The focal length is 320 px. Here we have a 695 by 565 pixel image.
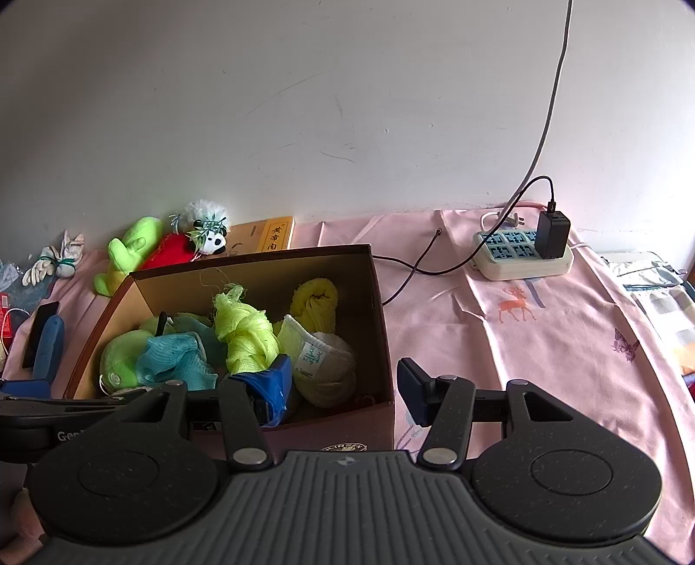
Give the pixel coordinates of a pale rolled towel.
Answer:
(321, 360)

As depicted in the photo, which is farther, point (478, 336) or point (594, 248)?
point (594, 248)

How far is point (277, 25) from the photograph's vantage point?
397mm

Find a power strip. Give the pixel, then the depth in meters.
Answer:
(521,257), 0.437 meters

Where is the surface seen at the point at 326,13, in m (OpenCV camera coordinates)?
(-0.033, -0.435, 0.388)

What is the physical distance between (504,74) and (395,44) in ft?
0.686

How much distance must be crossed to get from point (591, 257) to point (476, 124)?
1.066 ft

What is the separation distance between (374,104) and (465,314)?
376 mm

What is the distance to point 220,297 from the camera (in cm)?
29.2

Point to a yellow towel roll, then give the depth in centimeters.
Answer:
(314, 301), 35.3 centimeters

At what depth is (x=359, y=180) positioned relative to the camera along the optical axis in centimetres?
58.7

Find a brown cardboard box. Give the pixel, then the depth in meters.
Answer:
(378,313), 0.288 meters

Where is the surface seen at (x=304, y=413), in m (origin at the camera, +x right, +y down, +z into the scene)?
(-0.044, 0.133, 0.311)

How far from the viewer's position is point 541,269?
0.435 meters

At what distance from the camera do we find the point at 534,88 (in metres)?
0.462

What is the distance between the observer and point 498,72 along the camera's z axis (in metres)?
0.449

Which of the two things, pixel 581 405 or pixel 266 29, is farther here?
pixel 266 29

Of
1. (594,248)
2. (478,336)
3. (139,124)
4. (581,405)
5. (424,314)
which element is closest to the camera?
(581,405)

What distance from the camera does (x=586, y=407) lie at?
0.272m

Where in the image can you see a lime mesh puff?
(243, 330)

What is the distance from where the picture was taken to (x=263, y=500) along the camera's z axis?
0.146 feet

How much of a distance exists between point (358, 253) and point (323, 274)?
4.9 centimetres
